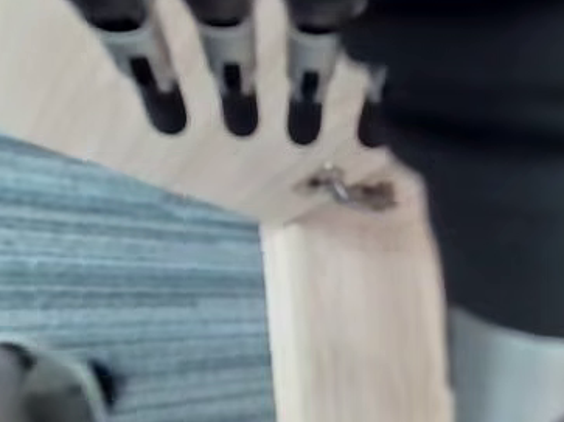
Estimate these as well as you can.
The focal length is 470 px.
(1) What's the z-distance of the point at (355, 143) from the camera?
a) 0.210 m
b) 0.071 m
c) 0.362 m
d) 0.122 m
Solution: c
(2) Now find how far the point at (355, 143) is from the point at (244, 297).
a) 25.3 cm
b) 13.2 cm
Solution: a
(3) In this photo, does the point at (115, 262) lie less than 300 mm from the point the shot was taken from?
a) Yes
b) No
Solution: b
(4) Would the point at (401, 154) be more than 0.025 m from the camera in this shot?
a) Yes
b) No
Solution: a
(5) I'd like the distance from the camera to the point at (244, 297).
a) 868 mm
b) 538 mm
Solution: b
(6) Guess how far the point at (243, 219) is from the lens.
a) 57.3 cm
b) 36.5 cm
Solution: a
